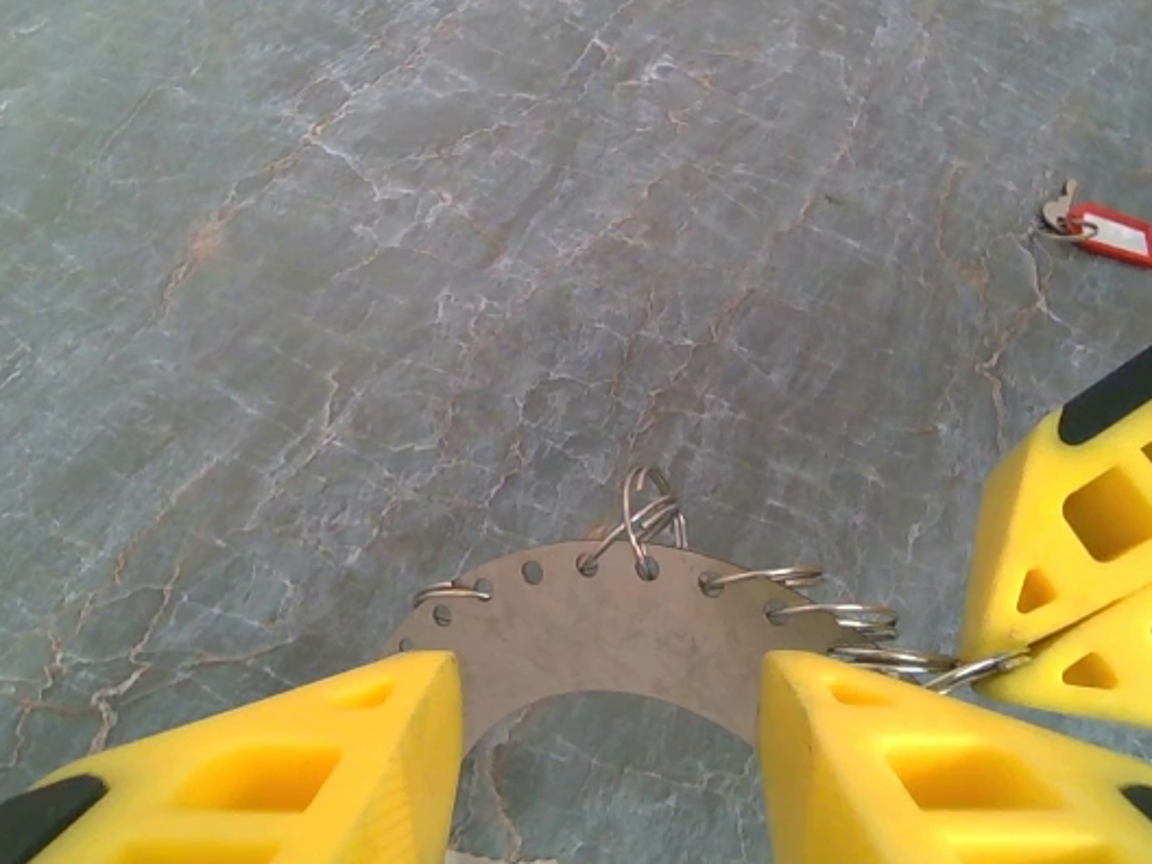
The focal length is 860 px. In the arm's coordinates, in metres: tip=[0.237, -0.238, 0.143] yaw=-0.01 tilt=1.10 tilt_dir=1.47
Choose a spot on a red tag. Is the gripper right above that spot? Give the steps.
Red tag: pixel (1120, 238)
Where the gripper would land: (519, 860)
Offset right in the picture ≈ 0.235 m
Offset up in the picture ≈ 0.229 m
Picture right, in the arm's axes = (cos(yaw), sin(yaw)) = (cos(-0.01), sin(-0.01)) = (1.000, -0.010)
Picture up, in the arm's axes = (-sin(yaw), cos(yaw)) = (0.010, 1.000)
Move = offset right × picture right + offset up × picture up = 0.235 × (1.000, -0.010) + 0.229 × (0.010, 1.000) = (0.237, 0.227) m
Target = tip + move = (0.237, -0.238) + (0.237, 0.227) = (0.474, -0.011) m
Length of the move = √(0.237² + 0.227²) = 0.328 m
Lined up (within 0.02 m)? 0.328 ≥ 0.02, so no
